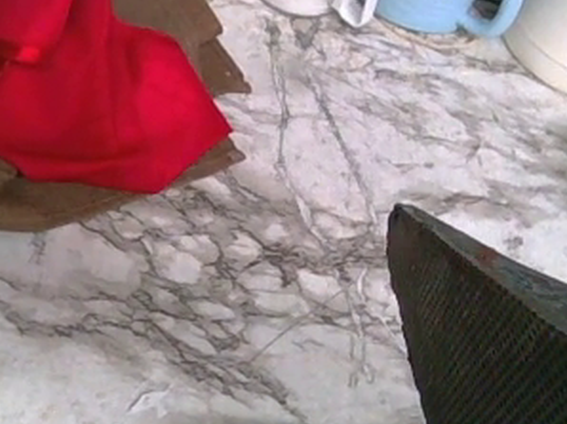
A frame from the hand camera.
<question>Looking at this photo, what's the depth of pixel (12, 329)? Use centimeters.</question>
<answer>37.9cm</answer>
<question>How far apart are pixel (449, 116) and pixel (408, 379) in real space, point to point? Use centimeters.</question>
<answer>23.4cm</answer>
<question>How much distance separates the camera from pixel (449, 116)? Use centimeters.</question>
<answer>59.5cm</answer>
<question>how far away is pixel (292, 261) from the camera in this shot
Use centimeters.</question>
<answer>46.3cm</answer>
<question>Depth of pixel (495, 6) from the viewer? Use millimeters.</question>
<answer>689mm</answer>
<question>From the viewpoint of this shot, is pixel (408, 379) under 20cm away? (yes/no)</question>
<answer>no</answer>
